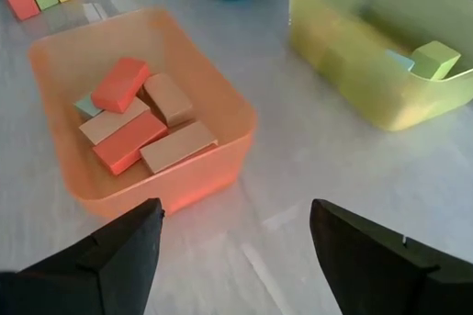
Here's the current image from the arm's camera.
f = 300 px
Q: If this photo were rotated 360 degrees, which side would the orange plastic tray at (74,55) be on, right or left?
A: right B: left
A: B
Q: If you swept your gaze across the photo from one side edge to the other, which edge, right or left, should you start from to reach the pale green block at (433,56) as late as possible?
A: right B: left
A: B
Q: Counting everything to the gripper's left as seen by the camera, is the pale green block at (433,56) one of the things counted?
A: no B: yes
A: A
